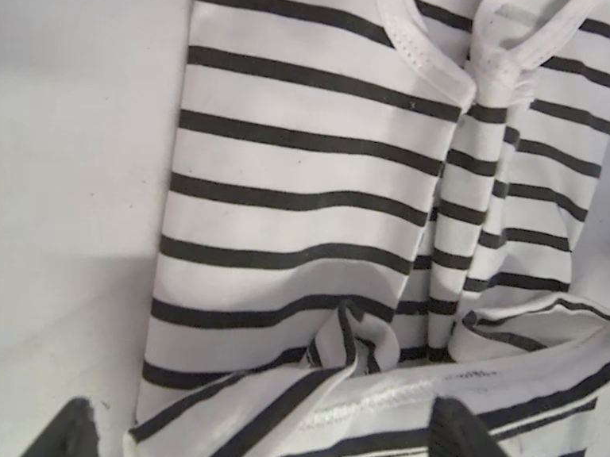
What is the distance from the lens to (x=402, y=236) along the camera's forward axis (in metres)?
0.198

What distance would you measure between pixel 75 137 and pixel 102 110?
1.0 centimetres

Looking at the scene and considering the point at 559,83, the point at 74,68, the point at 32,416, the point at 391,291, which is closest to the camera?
the point at 74,68

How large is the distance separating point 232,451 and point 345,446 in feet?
0.141

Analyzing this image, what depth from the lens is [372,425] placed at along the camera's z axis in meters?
0.186

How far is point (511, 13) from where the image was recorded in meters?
0.201

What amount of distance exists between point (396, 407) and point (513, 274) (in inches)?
3.21

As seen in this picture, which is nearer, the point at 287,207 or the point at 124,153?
the point at 124,153

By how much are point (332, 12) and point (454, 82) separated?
0.172 feet

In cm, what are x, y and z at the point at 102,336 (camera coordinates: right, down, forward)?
(-6.1, 2.9, 16.6)

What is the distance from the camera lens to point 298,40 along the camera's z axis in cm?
16.1

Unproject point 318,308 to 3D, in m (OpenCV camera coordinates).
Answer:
(0.004, 0.024, 0.191)

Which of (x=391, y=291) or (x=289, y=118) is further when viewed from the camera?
(x=391, y=291)

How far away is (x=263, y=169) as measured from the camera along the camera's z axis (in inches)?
6.60

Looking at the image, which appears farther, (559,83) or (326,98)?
(559,83)

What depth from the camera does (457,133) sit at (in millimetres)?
195

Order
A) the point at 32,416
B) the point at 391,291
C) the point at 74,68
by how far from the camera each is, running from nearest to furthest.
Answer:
the point at 74,68
the point at 32,416
the point at 391,291

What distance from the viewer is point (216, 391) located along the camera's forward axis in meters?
0.168

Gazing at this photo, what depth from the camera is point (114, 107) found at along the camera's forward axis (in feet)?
0.484

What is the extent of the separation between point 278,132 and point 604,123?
0.538ft

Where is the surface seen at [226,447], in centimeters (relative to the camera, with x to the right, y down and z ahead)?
(-2.2, 5.4, 15.7)

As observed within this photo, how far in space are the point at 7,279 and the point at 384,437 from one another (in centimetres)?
12.5

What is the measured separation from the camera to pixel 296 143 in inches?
6.68
